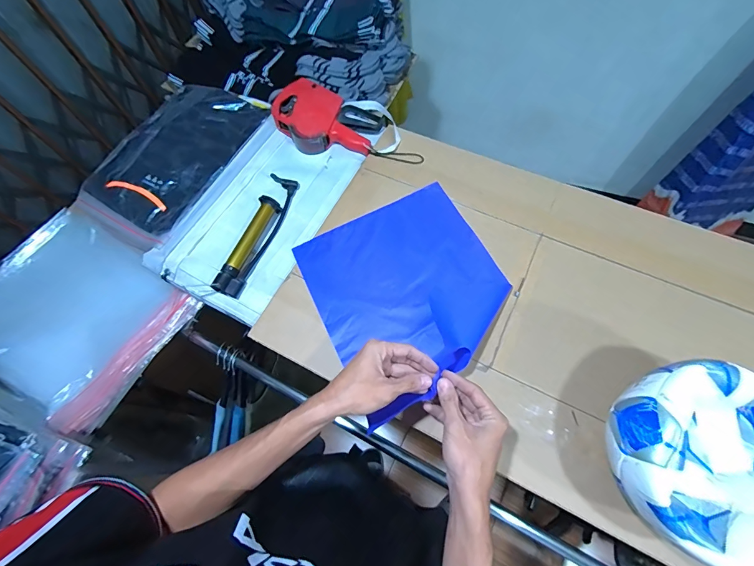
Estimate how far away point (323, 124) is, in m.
0.74
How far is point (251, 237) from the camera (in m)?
0.65
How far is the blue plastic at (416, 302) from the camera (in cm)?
58.4
